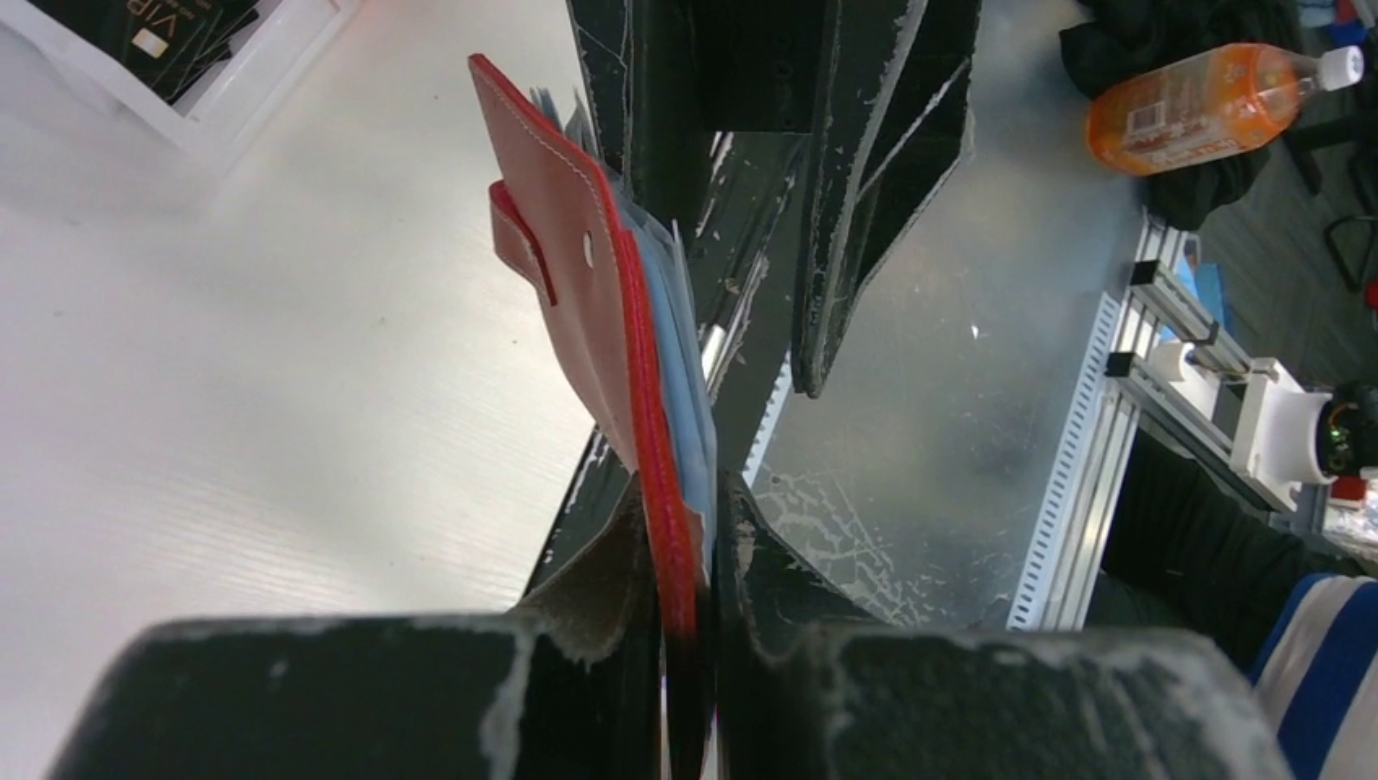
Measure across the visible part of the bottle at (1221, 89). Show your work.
True size ≈ 9.7 cm
Endpoints: (1209, 52), (1242, 152)
Size in pixels = √((1242 - 1209)² + (152 - 52)²) = 105 px
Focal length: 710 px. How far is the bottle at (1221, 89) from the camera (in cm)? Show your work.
Depth = focal length · true size / size in pixels = 710 · 9.7 / 105 = 65.6 cm
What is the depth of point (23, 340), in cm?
31.8
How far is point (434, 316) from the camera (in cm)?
40.8
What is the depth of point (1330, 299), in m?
3.110
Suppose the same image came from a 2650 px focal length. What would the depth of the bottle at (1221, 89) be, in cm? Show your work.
Depth = focal length · true size / size in pixels = 2650 · 9.7 / 105 = 244.8 cm
